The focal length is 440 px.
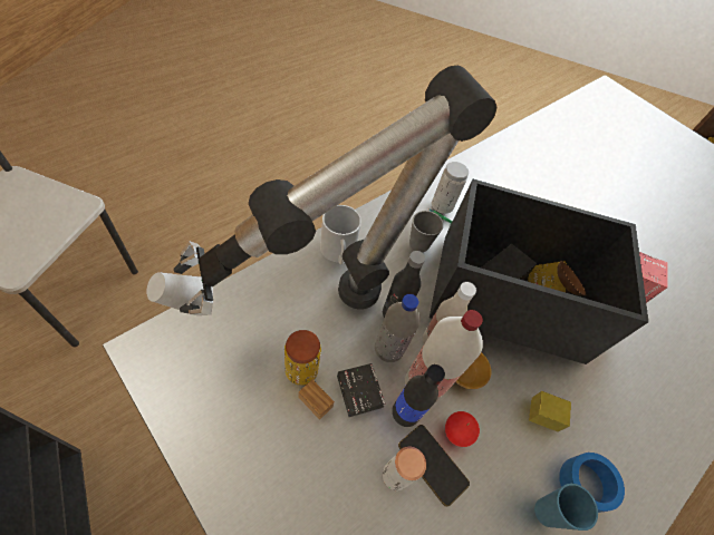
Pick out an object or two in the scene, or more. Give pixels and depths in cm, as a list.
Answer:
- bottle (450, 349): 73.1 cm
- bowl (572, 279): 105.3 cm
- phone (438, 466): 85.6 cm

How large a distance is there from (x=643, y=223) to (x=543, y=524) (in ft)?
3.068

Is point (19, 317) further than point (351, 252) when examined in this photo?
Yes

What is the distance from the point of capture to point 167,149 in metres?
2.421

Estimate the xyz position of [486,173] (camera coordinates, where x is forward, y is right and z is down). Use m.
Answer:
(1.355, 0.400, -0.290)

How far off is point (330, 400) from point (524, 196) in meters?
0.620

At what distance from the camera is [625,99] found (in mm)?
1682

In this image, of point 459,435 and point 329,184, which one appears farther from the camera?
point 459,435

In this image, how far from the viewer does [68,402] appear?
1643mm

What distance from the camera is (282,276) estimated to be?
3.478 ft

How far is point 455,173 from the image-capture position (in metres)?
1.128

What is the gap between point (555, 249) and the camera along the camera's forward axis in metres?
1.105

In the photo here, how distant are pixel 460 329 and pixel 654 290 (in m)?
0.543

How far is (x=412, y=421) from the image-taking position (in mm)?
865

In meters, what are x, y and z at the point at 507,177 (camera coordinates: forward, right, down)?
(1.355, 0.462, -0.276)

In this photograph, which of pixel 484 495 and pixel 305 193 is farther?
pixel 484 495

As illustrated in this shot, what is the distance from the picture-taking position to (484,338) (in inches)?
40.72

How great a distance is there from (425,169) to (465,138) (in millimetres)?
84
